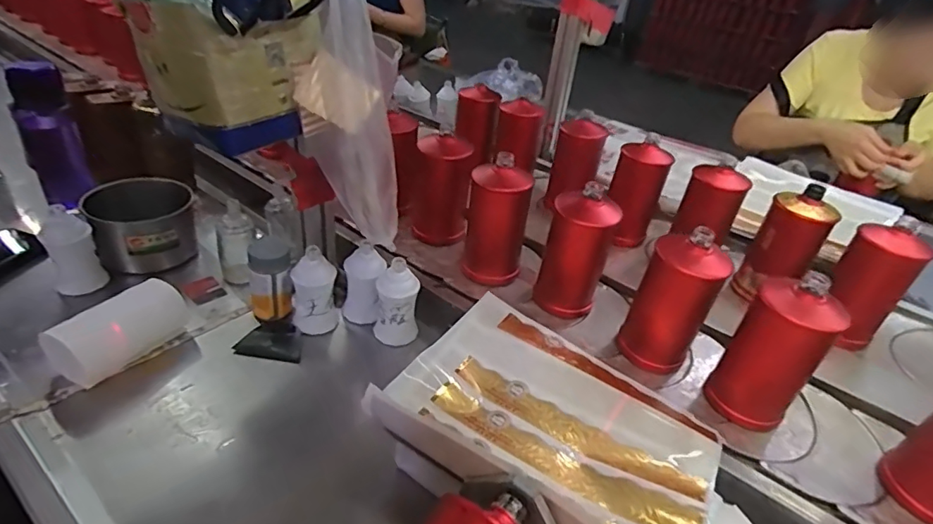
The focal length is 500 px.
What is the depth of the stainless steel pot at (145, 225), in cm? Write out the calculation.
Endpoints: (79, 208), (194, 208)
Real size: about 17.2 cm
Size in pixels = 194 - 79 = 115 px
Depth = focal length * real size / size in pixels = 500 * 17.2 / 115 = 74.8 cm
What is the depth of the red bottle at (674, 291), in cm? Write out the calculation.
Endpoints: (710, 229), (634, 366)
Real size: about 19.5 cm
Size in pixels = sqrt((710 - 634)^2 + (366 - 229)^2) = 157 px
Depth = focal length * real size / size in pixels = 500 * 19.5 / 157 = 62.1 cm
